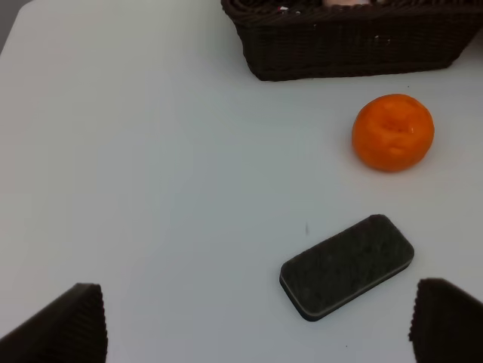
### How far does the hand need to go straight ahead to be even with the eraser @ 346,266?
21.9 cm ahead.

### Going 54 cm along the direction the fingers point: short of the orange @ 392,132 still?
no

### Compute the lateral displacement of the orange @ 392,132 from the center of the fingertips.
From here, 13.3 cm right.

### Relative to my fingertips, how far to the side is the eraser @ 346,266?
It's 8.1 cm right.

